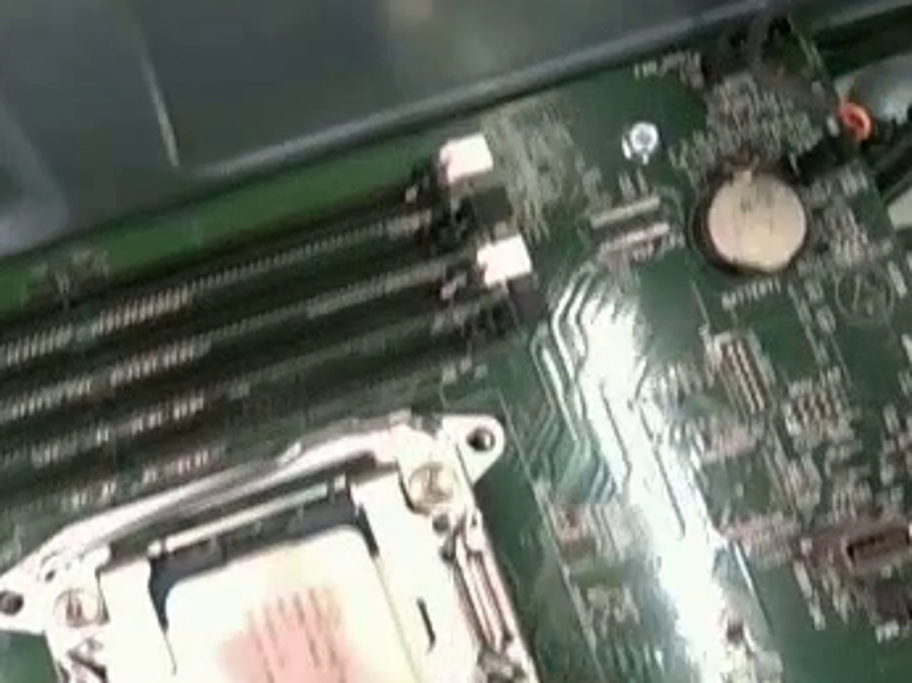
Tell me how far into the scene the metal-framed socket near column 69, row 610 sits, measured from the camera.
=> approx. 19.3 cm
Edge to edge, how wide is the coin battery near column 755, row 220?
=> approx. 2.1 cm
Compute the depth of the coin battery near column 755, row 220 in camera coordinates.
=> approx. 20.5 cm
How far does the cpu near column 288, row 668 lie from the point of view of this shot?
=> approx. 18.9 cm
